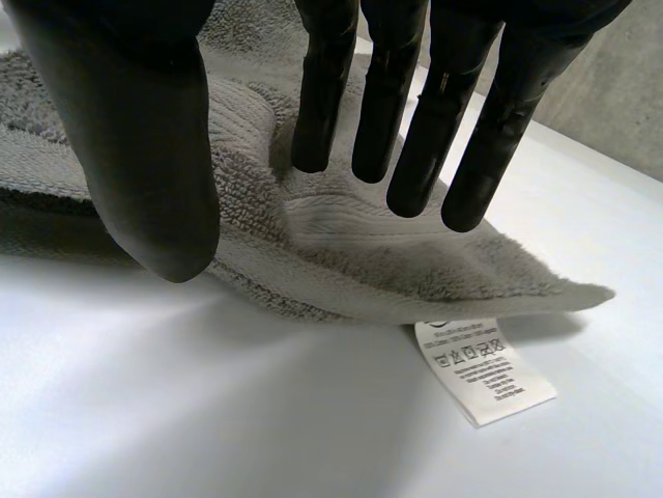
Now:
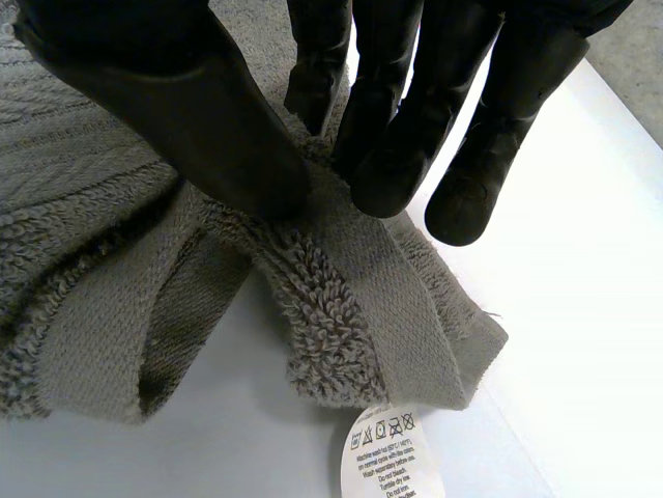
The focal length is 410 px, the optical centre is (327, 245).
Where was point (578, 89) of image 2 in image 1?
[650, 196]
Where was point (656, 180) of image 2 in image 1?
out of view
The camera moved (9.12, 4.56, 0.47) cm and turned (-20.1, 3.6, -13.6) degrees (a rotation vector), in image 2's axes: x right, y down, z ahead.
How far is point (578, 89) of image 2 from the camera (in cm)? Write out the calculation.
Match in image 1: (650, 196)
Lens distortion: small
Without the rotation = (650, 196) rotated by (20.1, -3.6, 13.6) degrees = (651, 126)
Parallax in x = 651 - 578 = 73 px
Pixels from centre = 651 - 327 = 324 px
Depth = (focal length * move right - pixels from centre * move ahead) / parallax = (410 * 9.12 - 324 * 0.47) / 73 = (3739.2 - 152.28) / 73 = 3586.92 / 73 = 49.1 cm
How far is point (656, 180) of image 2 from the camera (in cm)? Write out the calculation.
Match in image 1: out of view, so can't triangulate
Depth by eye: about 45.9 cm
